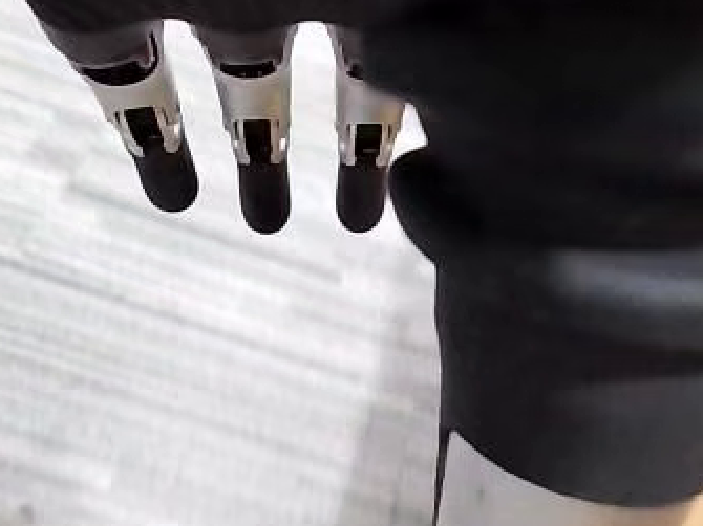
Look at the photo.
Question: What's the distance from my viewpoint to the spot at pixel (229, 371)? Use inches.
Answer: 26.6 inches

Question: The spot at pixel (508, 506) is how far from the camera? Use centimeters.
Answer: 8.2 centimeters

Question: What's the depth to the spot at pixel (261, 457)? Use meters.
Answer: 0.632 meters

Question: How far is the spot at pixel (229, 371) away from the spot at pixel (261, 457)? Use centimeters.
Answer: 10.2 centimeters

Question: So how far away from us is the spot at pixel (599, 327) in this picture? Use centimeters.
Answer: 6.7 centimeters

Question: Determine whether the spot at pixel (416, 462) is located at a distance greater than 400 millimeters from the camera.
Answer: yes

